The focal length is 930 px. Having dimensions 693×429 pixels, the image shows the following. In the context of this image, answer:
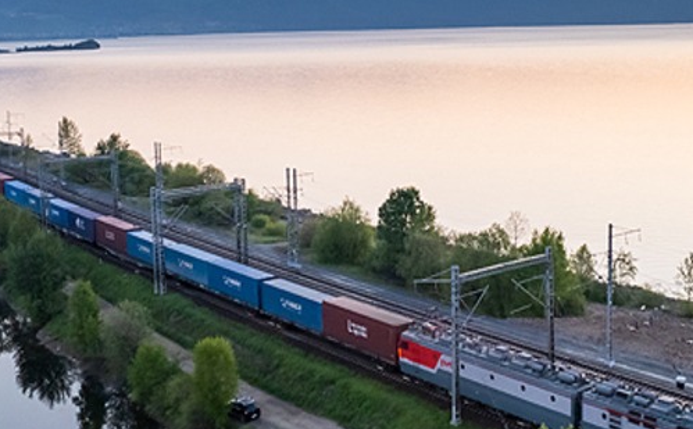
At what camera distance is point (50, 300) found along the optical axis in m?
67.7

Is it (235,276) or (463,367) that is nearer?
(463,367)

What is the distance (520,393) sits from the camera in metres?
41.2

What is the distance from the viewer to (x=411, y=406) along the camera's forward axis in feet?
149

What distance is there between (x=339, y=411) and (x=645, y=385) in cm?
1540

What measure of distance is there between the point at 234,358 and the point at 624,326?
77.1ft

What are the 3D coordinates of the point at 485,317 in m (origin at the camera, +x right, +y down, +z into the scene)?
(8.99, 6.67, 59.33)

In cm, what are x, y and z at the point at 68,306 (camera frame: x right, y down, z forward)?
(-1895, 635, 6538)

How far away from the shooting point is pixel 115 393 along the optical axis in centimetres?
5842

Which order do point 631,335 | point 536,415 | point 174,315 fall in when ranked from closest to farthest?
point 536,415
point 631,335
point 174,315

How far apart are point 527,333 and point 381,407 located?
1305 cm

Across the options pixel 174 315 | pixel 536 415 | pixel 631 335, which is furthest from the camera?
pixel 174 315

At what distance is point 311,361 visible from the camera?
52445 millimetres

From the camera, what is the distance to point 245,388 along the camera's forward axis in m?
53.1

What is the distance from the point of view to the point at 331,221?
7516 cm

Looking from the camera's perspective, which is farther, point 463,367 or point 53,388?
point 53,388

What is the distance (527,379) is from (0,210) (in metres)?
53.3

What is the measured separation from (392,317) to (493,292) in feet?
38.7

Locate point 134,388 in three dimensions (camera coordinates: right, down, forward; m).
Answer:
(-11.65, 9.64, 52.38)

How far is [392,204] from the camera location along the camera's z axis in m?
69.5

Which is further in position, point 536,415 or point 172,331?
point 172,331

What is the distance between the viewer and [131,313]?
2287 inches

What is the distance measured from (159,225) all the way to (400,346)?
2523cm
